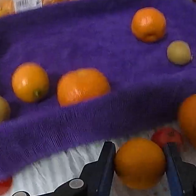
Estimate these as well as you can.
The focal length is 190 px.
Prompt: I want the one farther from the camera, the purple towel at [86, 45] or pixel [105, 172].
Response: The purple towel at [86, 45].

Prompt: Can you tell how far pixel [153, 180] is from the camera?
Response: 9.8 cm.

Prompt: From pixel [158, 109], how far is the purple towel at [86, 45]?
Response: 12.9 cm.

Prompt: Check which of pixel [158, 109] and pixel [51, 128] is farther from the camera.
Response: Pixel [158, 109].

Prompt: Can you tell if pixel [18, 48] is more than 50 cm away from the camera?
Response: No.

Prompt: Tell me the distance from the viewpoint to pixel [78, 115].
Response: 12.5 cm.

